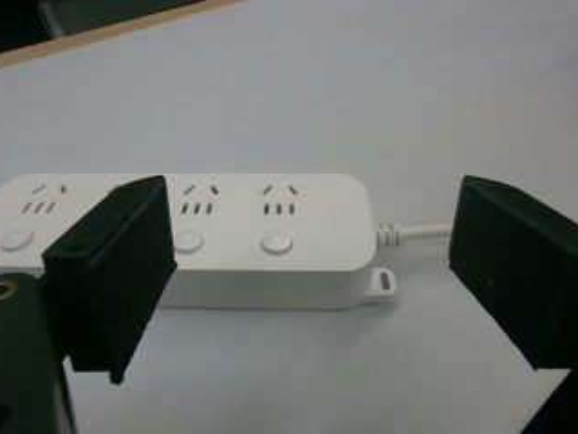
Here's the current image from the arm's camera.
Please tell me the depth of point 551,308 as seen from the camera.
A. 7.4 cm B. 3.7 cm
A
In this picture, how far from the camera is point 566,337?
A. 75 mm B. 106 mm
A
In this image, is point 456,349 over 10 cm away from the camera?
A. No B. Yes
B
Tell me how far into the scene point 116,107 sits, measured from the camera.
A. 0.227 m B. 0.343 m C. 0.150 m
B
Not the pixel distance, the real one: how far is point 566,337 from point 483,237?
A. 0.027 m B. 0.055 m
A
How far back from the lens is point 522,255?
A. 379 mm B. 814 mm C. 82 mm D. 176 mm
C
